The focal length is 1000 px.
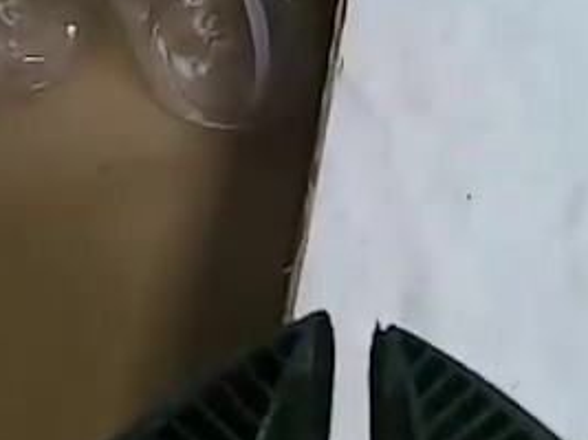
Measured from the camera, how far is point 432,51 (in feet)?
0.790

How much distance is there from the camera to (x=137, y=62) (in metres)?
0.235

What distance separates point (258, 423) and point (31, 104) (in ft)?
0.470

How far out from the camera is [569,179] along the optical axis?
230 millimetres

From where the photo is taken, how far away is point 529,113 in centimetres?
23.5

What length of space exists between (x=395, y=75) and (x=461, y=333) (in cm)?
6.4

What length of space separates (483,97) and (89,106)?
0.093 m

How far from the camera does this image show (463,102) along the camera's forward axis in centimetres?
23.6

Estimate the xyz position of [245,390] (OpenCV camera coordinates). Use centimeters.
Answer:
(-0.6, 2.1, 12.4)

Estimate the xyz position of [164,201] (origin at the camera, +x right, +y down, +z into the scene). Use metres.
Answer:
(-0.029, -0.004, 0.229)

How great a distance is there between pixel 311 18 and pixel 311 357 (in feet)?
0.336

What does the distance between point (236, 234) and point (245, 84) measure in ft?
0.110

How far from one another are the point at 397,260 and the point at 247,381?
10.5cm

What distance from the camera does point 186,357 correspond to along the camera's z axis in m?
0.218

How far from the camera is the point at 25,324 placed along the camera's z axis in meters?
0.221

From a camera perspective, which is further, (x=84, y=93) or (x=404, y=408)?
(x=84, y=93)

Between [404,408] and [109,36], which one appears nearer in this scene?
[404,408]

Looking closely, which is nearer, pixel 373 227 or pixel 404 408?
pixel 404 408

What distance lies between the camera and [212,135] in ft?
0.766

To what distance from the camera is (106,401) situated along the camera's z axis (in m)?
0.215

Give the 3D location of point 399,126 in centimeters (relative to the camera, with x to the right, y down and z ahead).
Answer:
(2.5, -2.2, 23.5)
